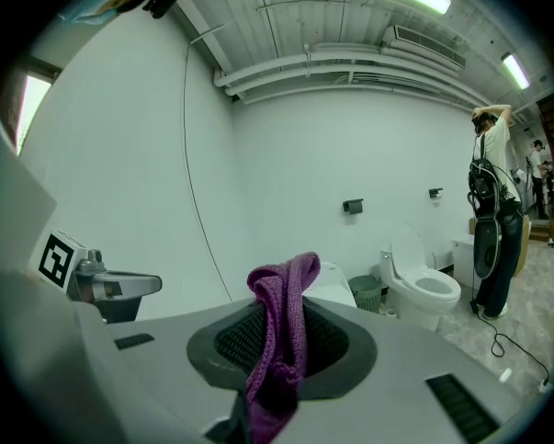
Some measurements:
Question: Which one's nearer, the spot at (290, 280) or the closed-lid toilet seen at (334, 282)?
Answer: the spot at (290, 280)

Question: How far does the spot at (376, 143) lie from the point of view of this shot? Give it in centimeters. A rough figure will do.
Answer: 121 cm

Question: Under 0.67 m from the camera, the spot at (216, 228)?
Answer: no

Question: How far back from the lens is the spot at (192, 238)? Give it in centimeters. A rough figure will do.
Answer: 73 cm

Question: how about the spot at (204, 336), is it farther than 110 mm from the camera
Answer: no

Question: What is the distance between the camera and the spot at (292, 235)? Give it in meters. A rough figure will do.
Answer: 1.42 m

